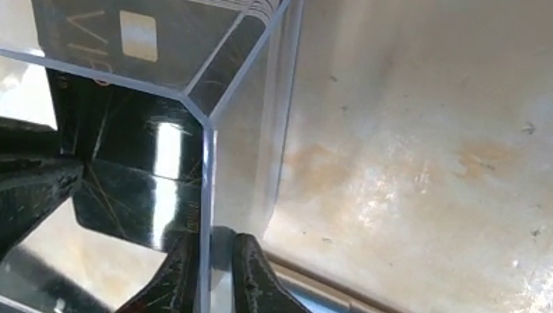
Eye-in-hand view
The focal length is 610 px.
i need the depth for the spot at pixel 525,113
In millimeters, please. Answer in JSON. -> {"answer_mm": 136}
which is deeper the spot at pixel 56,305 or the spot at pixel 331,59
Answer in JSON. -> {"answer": "spot at pixel 56,305"}
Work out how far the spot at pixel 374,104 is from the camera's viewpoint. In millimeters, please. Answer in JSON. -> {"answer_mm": 155}
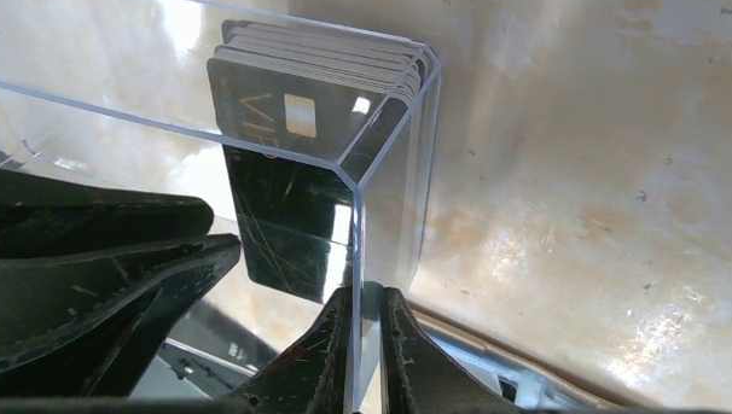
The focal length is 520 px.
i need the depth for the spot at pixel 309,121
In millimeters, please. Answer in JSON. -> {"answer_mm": 132}
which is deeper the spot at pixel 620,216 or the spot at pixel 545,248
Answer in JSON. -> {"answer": "spot at pixel 545,248"}
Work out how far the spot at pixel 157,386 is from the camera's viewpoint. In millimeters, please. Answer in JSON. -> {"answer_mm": 549}
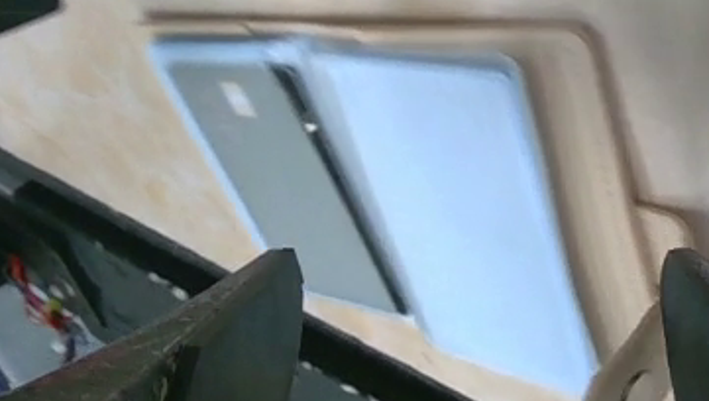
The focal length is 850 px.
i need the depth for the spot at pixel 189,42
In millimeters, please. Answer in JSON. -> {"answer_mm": 241}
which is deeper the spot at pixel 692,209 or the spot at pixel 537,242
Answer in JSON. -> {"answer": "spot at pixel 537,242"}
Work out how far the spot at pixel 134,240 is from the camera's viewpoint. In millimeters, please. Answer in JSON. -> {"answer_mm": 442}
